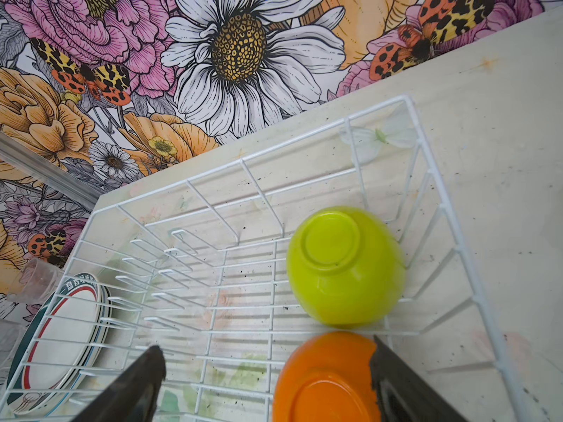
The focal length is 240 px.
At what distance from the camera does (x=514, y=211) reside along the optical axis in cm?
23.1

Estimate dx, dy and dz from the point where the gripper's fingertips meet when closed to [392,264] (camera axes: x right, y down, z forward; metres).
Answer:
(0.094, -0.015, 0.099)

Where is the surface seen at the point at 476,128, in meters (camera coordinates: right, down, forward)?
(0.220, -0.087, 0.289)

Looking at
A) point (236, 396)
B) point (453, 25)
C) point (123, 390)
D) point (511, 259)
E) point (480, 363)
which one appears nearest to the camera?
point (123, 390)

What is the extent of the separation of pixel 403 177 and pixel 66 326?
59.6cm

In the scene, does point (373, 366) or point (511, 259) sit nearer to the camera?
point (373, 366)

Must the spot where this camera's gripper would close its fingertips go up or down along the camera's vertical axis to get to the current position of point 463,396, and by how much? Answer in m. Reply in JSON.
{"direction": "down", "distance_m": 0.076}

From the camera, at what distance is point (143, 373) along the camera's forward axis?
0.073 metres

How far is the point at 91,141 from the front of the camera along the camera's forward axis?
55.6 centimetres

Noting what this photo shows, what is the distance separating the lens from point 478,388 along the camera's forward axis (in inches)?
7.13

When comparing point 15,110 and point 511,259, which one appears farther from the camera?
point 15,110

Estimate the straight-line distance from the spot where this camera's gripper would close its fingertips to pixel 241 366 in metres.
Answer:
0.206

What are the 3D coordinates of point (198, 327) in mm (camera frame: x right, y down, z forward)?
(-113, 149, 309)

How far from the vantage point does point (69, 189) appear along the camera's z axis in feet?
2.164

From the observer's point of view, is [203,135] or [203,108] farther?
[203,135]

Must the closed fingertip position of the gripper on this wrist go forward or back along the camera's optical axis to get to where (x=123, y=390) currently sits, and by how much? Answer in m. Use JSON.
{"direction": "back", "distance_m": 0.027}

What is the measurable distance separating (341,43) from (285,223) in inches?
10.76

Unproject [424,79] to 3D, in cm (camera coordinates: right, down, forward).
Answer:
(20.1, -17.4, 36.0)

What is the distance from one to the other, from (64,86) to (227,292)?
0.500 metres

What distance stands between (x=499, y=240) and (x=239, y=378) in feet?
0.940

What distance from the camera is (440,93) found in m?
0.335

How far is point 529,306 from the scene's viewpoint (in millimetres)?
194

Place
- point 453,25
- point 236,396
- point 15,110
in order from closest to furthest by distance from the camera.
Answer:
point 236,396 < point 453,25 < point 15,110

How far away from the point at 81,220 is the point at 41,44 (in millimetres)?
464

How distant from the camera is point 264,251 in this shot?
0.326 m

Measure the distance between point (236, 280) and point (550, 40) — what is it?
463 mm

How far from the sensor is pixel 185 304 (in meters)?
0.340
